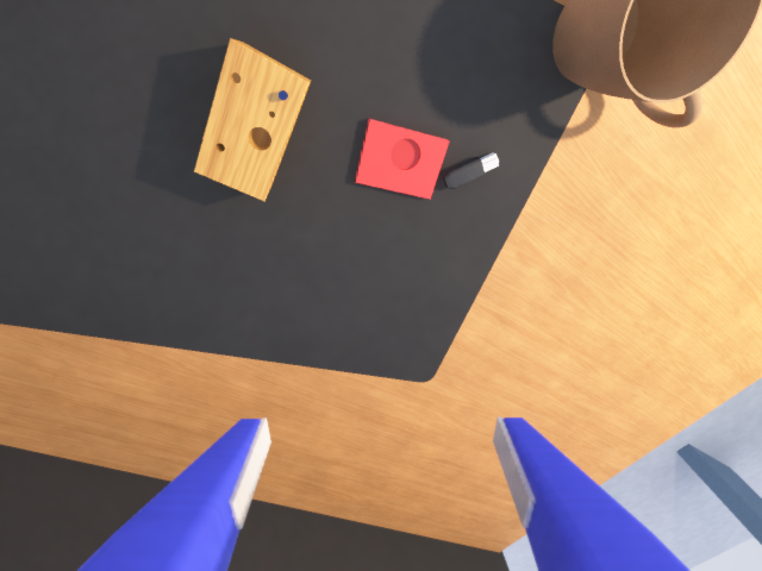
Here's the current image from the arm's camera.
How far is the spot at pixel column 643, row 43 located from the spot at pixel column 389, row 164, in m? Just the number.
0.23

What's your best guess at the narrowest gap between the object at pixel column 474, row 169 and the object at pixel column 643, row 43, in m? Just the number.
0.08

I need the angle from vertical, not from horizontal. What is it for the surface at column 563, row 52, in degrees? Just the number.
9

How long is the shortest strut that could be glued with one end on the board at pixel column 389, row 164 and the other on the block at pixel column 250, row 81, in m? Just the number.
0.05

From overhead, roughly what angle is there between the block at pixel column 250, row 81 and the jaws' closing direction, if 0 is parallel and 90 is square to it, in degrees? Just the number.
62

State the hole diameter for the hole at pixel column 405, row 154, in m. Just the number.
0.03

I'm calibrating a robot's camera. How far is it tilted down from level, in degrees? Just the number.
58

